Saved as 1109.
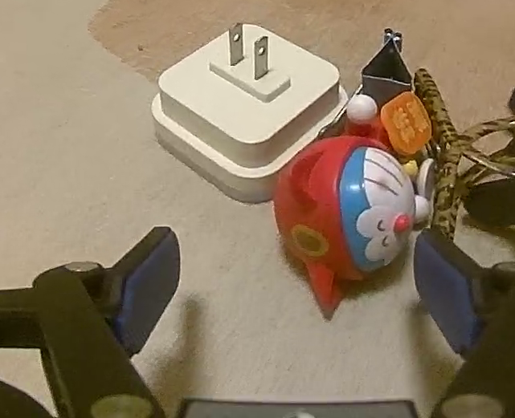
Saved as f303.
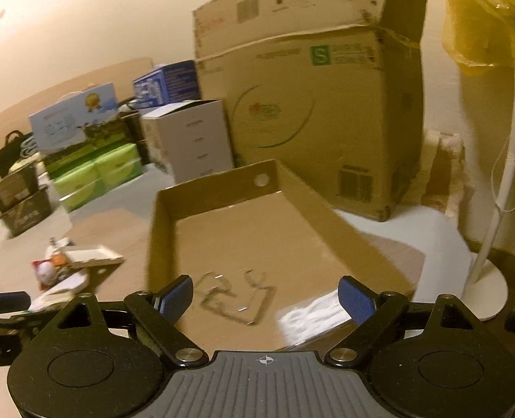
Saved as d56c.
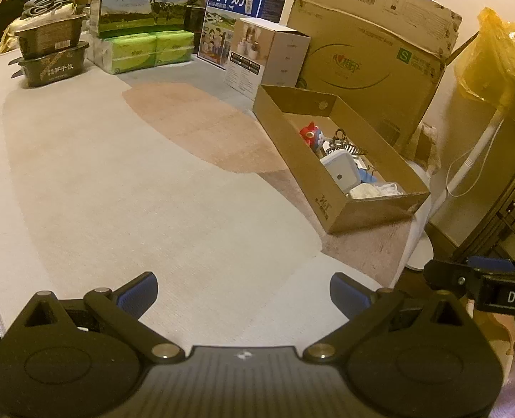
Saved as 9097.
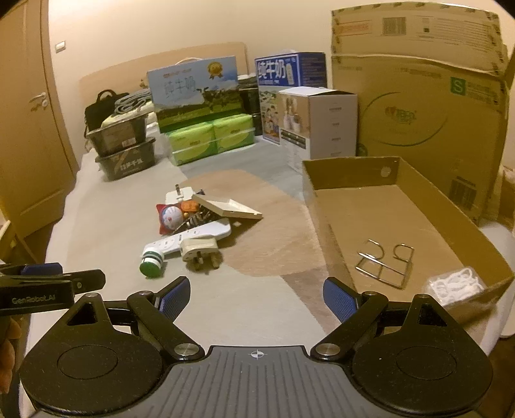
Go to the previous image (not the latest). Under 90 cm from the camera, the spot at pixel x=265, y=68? yes
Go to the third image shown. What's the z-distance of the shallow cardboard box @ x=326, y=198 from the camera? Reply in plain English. From where the picture was taken, the shallow cardboard box @ x=326, y=198 is about 34.9 cm away.
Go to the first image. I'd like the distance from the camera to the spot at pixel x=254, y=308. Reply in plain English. The scene depth at the spot at pixel x=254, y=308 is 19.5 cm.
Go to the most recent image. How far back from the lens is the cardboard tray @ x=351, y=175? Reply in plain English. Looking through the camera, the cardboard tray @ x=351, y=175 is about 43.7 cm away.
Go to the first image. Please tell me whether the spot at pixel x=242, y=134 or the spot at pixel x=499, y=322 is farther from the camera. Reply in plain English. Comparing the spot at pixel x=242, y=134 with the spot at pixel x=499, y=322, the object at greater depth is the spot at pixel x=242, y=134.
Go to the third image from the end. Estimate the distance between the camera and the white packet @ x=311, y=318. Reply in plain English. The camera sees the white packet @ x=311, y=318 at a depth of 21.5 cm.
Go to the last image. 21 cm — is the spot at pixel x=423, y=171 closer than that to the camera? no
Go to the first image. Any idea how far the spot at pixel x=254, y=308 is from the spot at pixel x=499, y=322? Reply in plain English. A straight line from the spot at pixel x=254, y=308 to the spot at pixel x=499, y=322 would be 11.8 cm long.
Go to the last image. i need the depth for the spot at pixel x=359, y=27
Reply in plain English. In camera coordinates, the spot at pixel x=359, y=27 has a depth of 34.8 cm.
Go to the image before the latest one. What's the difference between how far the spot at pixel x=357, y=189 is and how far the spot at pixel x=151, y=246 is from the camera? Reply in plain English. The camera's distance to the spot at pixel x=357, y=189 is greater than its distance to the spot at pixel x=151, y=246 by 10.9 cm.
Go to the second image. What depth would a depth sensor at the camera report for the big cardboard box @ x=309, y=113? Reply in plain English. The z-distance from the camera to the big cardboard box @ x=309, y=113 is 36.1 cm.
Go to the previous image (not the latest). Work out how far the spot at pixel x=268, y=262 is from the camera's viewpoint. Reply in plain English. In camera coordinates, the spot at pixel x=268, y=262 has a depth of 30.1 cm.
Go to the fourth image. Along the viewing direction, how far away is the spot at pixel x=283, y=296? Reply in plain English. The camera is separated from the spot at pixel x=283, y=296 by 27.0 cm.
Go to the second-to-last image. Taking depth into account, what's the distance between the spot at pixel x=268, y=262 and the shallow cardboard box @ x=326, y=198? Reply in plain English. The spot at pixel x=268, y=262 and the shallow cardboard box @ x=326, y=198 are 12.0 cm apart.
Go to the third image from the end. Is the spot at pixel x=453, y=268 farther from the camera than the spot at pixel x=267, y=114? no
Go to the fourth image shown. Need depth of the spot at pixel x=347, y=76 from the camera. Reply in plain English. The spot at pixel x=347, y=76 sits 43.9 cm from the camera.
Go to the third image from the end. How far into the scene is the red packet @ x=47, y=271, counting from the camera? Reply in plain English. The red packet @ x=47, y=271 appears at a camera distance of 31.9 cm.
